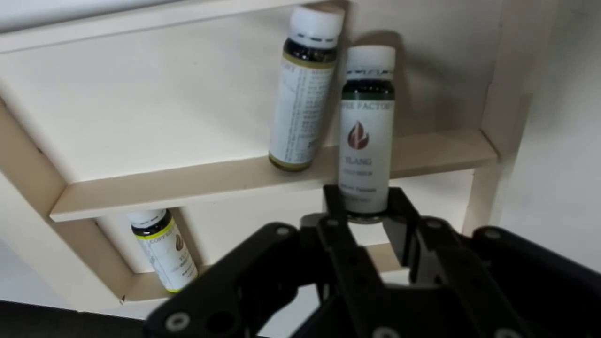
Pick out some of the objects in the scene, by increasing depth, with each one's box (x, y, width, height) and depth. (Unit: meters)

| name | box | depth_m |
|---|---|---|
| wooden shelf | [50, 130, 447, 92] | 0.183 |
| wooden shelf | [123, 243, 279, 60] | 0.250 |

